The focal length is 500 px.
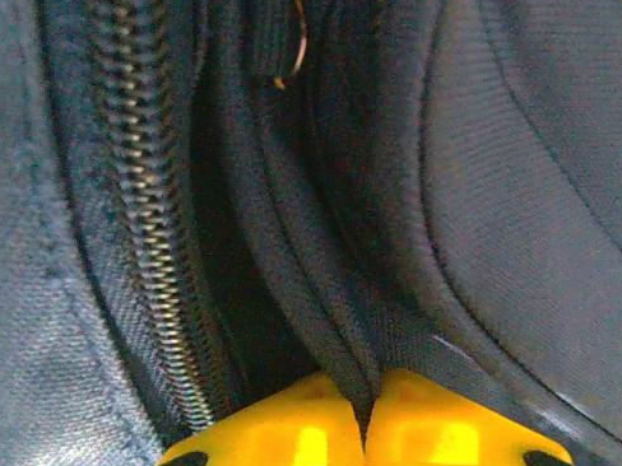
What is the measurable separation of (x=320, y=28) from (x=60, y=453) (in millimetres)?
82

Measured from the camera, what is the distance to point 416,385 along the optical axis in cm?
8.1

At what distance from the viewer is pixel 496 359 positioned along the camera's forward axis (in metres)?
0.082

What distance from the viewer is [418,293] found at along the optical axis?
0.248 feet

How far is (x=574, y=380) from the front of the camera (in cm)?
9.4

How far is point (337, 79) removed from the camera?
6.8cm

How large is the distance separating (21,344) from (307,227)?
46 millimetres

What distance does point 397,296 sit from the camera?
0.083 m

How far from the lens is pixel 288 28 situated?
2.52 inches

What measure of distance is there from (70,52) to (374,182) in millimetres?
41

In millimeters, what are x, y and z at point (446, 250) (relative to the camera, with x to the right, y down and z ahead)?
(20, 2, 71)

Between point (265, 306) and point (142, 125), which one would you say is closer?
point (142, 125)

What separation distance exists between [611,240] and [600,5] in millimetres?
46

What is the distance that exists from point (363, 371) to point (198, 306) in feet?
0.094

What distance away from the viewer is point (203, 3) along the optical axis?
0.059m

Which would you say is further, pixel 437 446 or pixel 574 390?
pixel 574 390

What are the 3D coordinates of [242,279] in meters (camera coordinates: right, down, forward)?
(-0.011, 0.007, 0.080)

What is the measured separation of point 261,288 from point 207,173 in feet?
0.068

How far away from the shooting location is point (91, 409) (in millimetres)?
83

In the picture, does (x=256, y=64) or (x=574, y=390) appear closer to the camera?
(x=256, y=64)

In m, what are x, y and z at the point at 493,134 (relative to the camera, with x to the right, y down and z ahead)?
(0.027, -0.015, 0.072)
